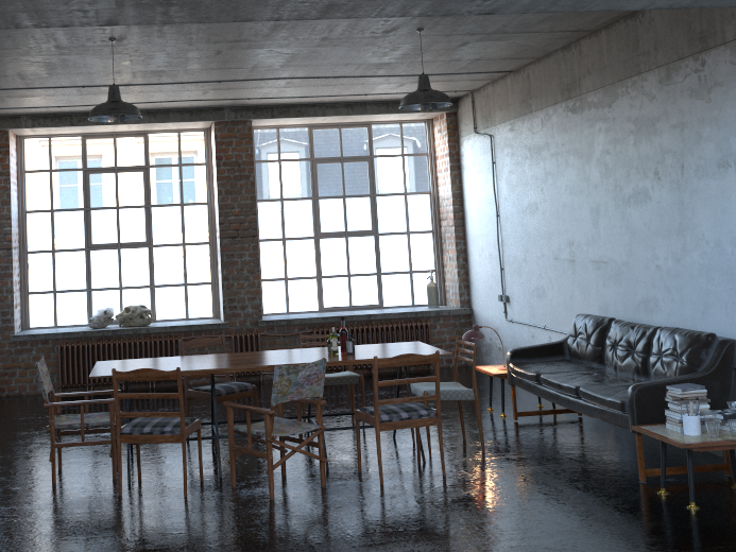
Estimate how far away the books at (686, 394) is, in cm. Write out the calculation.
Edge pixels: (666, 395), (707, 393)
Actual size ≈ 29.4 cm
Apparent size = √((707 − 666)² + (395 − 393)²) = 41 px
Focal length ≈ 940 px
Distance from the camera = focal length × actual size / apparent size = 940 × 29.4 / 41 = 674.0 cm
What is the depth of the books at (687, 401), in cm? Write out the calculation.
Edge pixels: (664, 399), (709, 400)
Actual size ≈ 32.1 cm
Apparent size = √((709 − 664)² + (400 − 399)²) = 45 px
Distance from the camera = focal length × actual size / apparent size = 940 × 32.1 / 45 = 670.5 cm
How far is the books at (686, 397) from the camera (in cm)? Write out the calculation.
Edge pixels: (665, 397), (707, 396)
Actual size ≈ 29.6 cm
Apparent size = √((707 − 665)² + (397 − 396)²) = 42 px
Distance from the camera = focal length × actual size / apparent size = 940 × 29.6 / 42 = 662.5 cm
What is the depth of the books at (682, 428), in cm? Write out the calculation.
Edge pixels: (665, 428), (705, 427)
Actual size ≈ 28.3 cm
Apparent size = √((705 − 665)² + (428 − 427)²) = 40 px
Distance from the camera = focal length × actual size / apparent size = 940 × 28.3 / 40 = 665.0 cm
